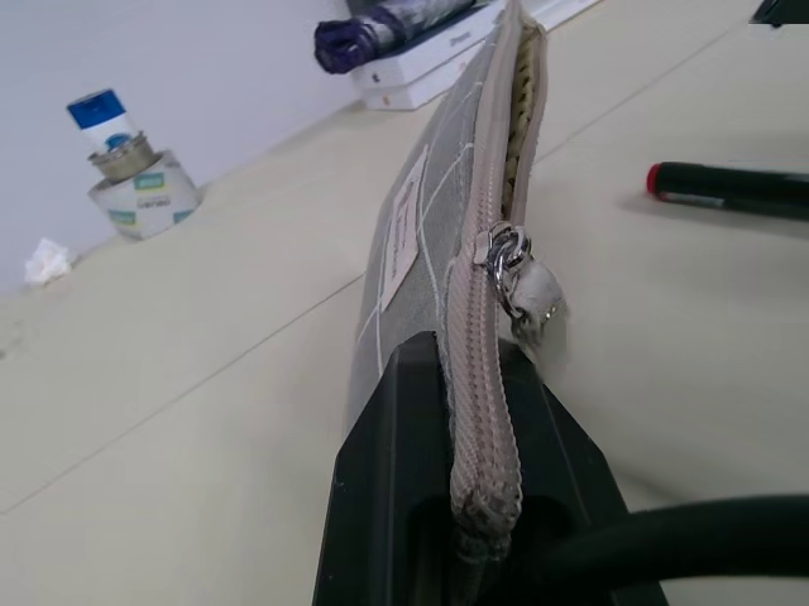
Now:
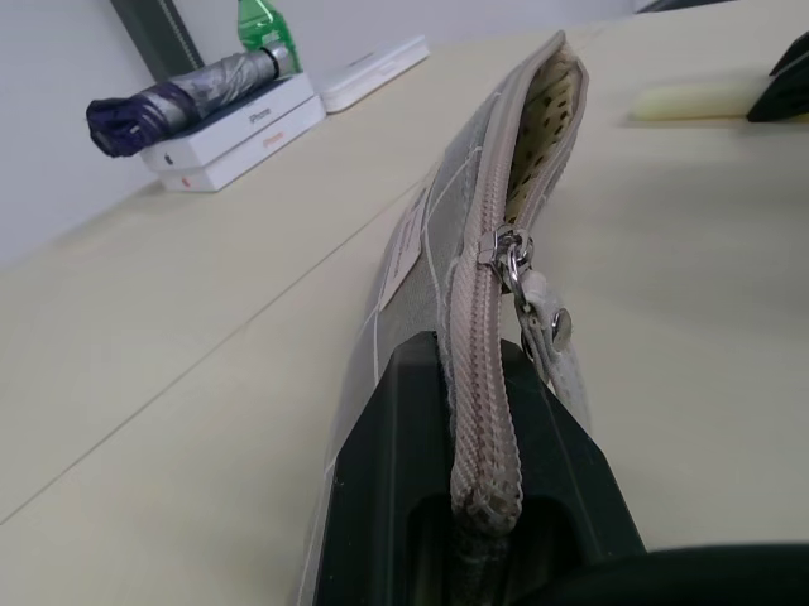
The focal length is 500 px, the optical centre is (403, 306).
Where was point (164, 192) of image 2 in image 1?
[365, 110]
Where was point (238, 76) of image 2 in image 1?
[440, 2]
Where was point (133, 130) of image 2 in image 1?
[351, 49]
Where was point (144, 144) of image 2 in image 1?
[358, 63]
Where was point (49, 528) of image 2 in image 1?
[306, 340]
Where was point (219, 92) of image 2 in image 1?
[422, 17]
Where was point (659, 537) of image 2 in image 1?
out of view
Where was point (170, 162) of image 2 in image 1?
[376, 80]
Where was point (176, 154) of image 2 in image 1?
[383, 73]
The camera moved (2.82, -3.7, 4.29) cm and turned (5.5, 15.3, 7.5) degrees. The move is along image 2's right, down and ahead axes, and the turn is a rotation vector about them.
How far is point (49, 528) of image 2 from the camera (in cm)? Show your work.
In image 1: (306, 340)
Lens distortion: small
Without the rotation = (306, 340) rotated by (-5.5, -15.3, -7.5) degrees = (164, 418)
Shift in x = 164 - 49 = 115 px
Pixels from centre = 164 - 403 = -239 px
Depth = (focal length * move right - pixels from centre * move ahead) / shift = (500 * 2.82 - (-239) * 4.29) / 115 = (1410 - (-1025.31)) / 115 = 2435.31 / 115 = 21.2 cm
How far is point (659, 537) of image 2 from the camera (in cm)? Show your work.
In image 1: out of view, so can't triangulate
Depth by eye ~ 13.1 cm
